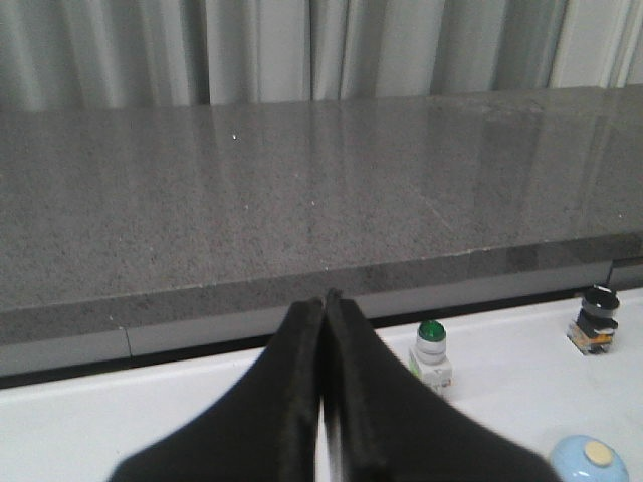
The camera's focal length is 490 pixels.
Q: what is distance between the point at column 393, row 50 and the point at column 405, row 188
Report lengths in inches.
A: I get 21.7 inches.
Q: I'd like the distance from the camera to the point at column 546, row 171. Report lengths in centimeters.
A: The depth is 74.4 centimeters.
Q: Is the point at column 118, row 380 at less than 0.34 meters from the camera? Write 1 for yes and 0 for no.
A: 0
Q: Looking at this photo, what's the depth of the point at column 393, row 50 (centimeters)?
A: The point at column 393, row 50 sits about 112.3 centimeters away.
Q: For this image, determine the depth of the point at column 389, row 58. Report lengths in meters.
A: Somewhere near 1.128 meters.
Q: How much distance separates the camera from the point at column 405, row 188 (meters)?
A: The depth is 0.690 meters.
